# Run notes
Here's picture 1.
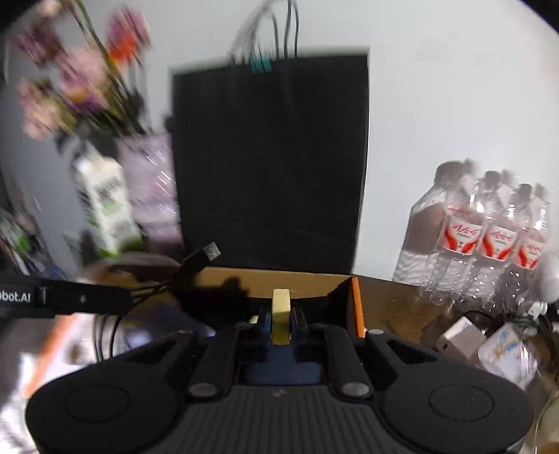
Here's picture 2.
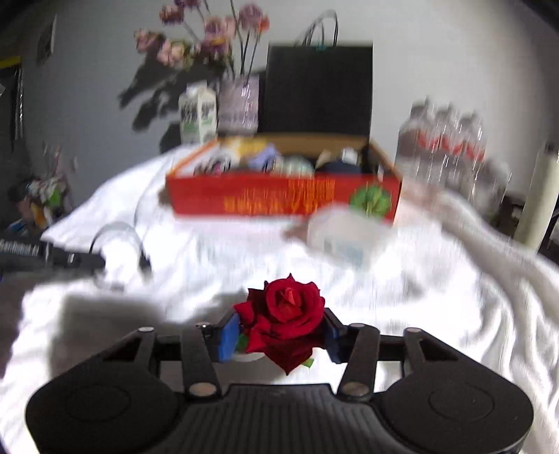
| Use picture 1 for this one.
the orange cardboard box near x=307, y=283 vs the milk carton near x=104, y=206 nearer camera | the orange cardboard box |
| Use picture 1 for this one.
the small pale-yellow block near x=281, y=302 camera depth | 13 cm |
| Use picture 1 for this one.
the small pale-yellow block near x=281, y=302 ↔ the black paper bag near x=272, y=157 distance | 19 cm |
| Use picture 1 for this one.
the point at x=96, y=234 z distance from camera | 38 cm |
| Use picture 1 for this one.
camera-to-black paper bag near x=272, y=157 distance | 27 cm |
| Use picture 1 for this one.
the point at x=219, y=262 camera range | 37 cm |
